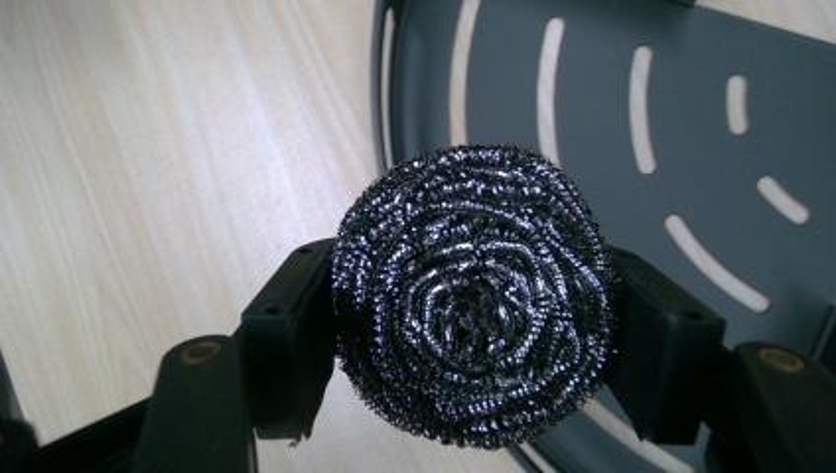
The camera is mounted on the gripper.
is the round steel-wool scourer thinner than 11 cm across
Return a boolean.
true
